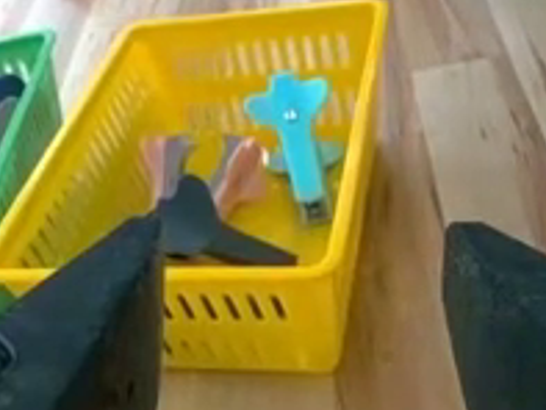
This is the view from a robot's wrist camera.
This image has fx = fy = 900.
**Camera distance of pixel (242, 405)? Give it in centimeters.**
Maybe 28.8 cm.

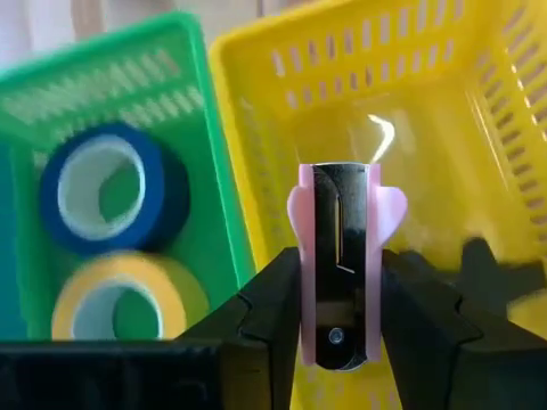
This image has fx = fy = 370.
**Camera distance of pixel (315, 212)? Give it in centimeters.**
Maybe 8.9 cm.

